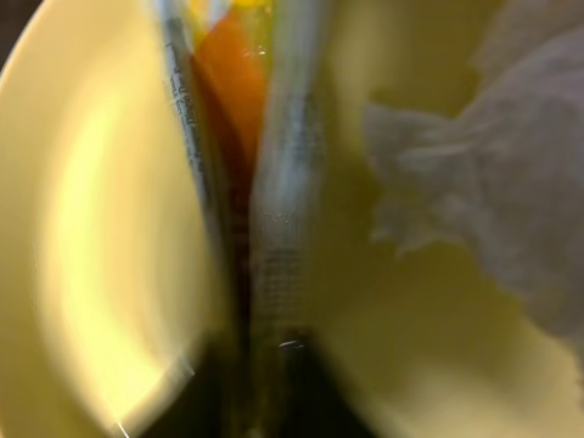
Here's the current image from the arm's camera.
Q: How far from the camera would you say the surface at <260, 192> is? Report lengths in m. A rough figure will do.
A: 0.10
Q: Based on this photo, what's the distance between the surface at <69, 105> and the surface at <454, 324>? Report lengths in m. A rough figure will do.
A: 0.11
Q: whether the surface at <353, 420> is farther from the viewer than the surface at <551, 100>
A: No.
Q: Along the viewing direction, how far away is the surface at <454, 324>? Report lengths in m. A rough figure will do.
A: 0.11
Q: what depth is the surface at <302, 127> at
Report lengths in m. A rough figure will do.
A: 0.10
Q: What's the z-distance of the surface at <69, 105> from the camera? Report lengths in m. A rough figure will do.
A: 0.09
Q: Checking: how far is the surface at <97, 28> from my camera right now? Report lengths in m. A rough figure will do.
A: 0.09
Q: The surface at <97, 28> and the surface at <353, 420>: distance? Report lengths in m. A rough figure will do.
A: 0.10
